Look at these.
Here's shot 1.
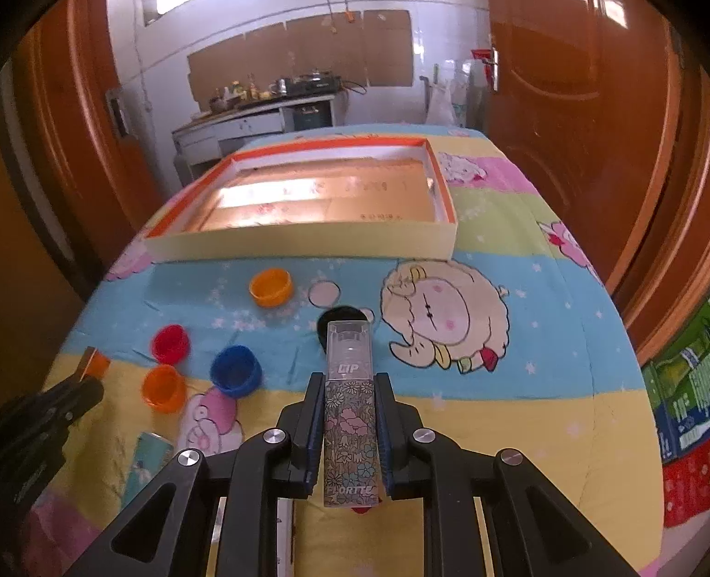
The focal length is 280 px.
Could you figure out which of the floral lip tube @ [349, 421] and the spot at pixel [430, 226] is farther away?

The spot at pixel [430, 226].

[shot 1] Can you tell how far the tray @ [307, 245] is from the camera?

22.0 centimeters.

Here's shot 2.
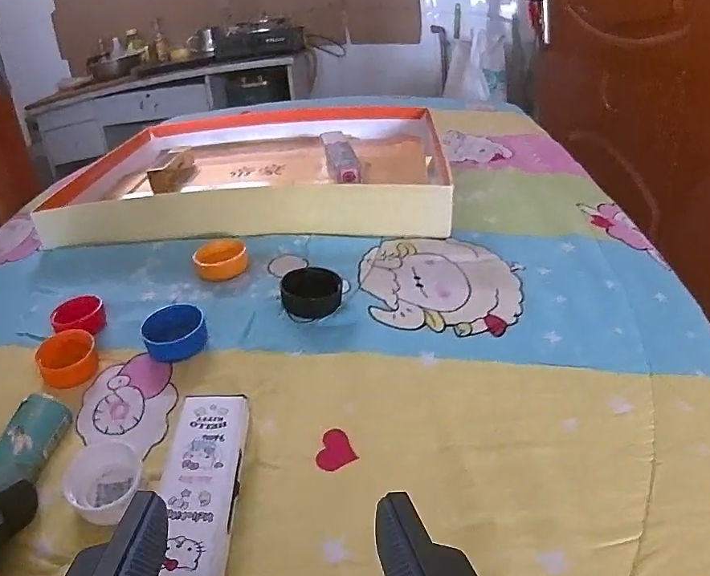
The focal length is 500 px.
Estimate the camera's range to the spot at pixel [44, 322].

24.0 centimeters.

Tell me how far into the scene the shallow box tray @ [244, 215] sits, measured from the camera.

30.5 centimeters.

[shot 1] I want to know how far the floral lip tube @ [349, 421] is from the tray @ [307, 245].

15.2 centimeters.

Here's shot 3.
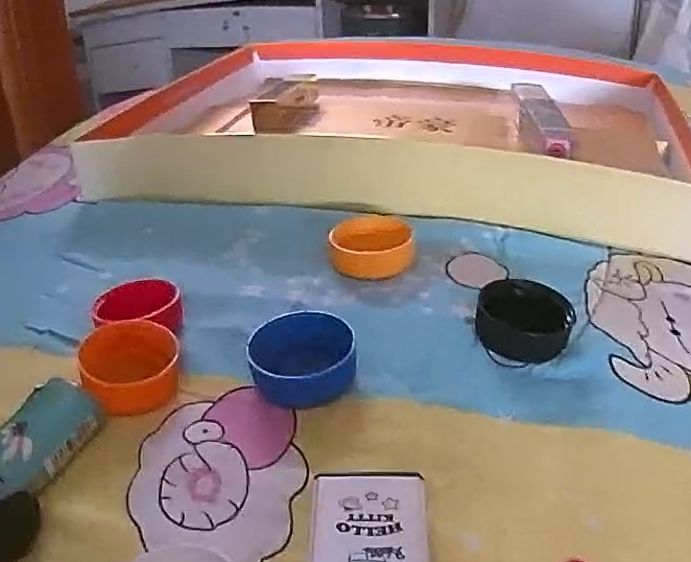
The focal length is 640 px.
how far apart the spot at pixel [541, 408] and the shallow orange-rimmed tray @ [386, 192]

12.9 centimeters.

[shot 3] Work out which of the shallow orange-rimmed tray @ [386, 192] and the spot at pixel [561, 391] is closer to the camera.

The spot at pixel [561, 391].

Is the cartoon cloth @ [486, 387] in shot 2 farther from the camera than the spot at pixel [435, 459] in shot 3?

Yes.

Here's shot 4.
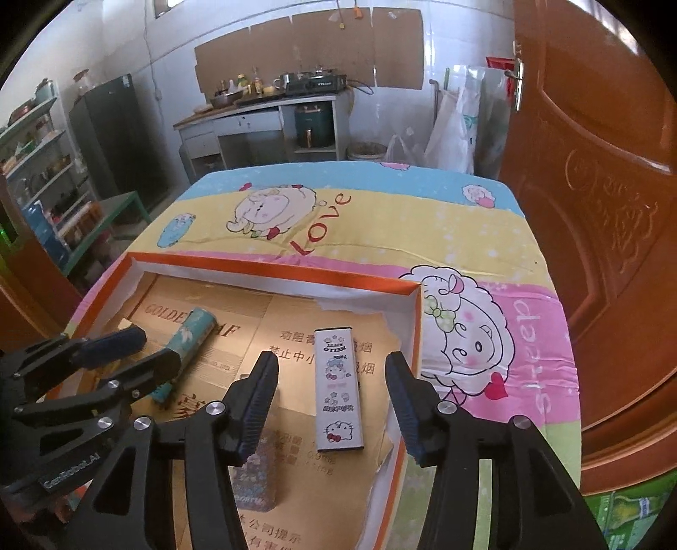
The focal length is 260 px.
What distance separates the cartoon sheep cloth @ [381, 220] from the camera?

26.6 centimeters.

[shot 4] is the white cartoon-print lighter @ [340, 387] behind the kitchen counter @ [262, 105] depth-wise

No.

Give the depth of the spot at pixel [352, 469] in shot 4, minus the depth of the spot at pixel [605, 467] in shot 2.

-3.6 centimeters.

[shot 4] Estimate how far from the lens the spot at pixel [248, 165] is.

179.3 centimeters.

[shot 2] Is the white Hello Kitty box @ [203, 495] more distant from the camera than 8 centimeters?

Yes.

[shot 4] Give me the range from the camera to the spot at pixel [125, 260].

22.2 centimeters.

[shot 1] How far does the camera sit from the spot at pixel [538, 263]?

20.6 centimeters.

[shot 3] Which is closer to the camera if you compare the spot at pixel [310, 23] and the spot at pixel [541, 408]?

The spot at pixel [541, 408].

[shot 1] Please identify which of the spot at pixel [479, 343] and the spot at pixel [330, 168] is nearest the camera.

The spot at pixel [479, 343].

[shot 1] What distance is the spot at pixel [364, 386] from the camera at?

10.9 centimeters.

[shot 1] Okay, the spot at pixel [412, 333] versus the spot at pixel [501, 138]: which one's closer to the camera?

The spot at pixel [412, 333].

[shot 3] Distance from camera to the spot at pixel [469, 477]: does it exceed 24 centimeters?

No.

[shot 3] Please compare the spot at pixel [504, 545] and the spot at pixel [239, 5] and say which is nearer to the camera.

The spot at pixel [504, 545].

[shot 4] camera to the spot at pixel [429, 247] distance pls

23.4 centimeters.

